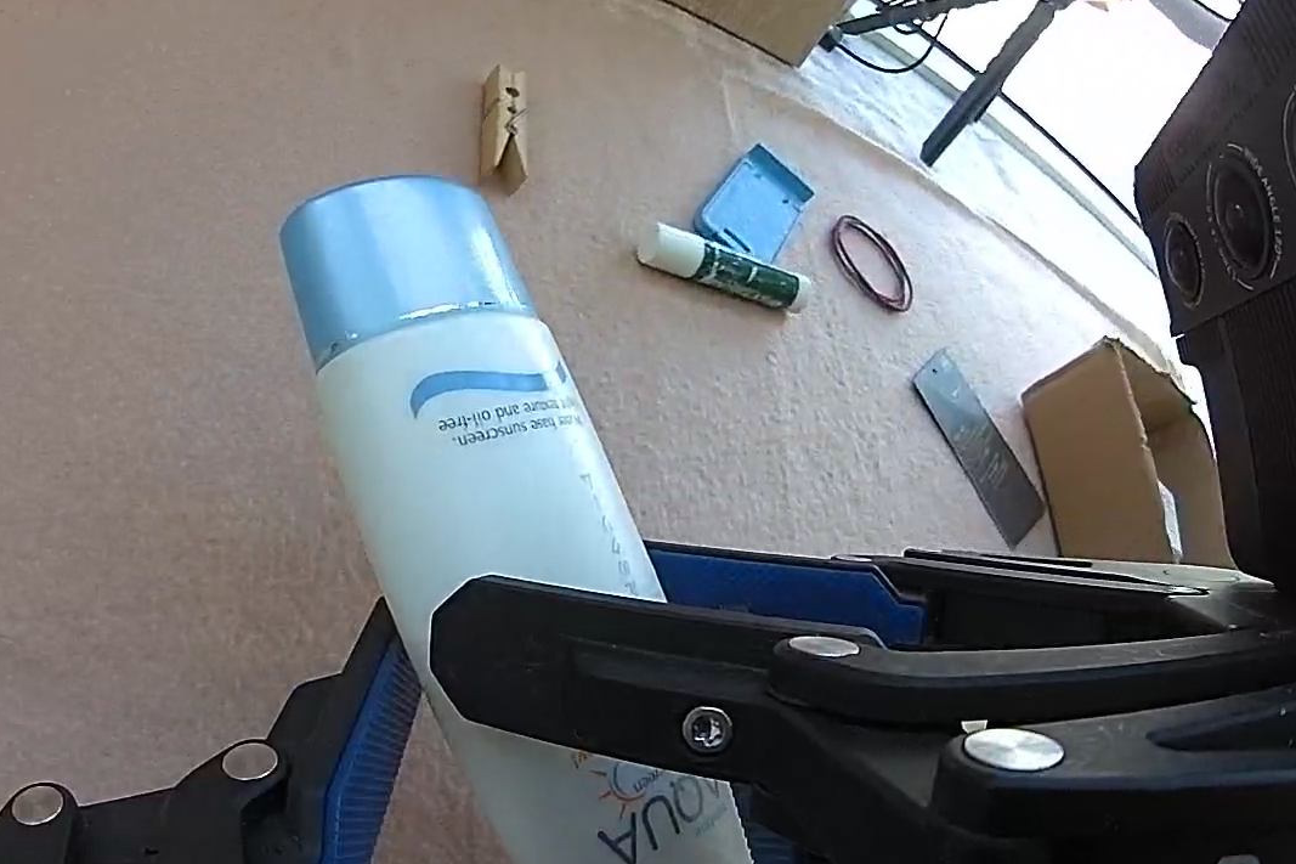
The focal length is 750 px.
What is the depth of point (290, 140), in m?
0.21
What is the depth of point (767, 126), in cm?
35.2
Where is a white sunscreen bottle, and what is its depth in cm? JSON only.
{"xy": [474, 466], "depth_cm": 10.5}
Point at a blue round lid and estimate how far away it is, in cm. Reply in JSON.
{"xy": [379, 252], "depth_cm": 11.3}
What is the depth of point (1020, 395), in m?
0.36
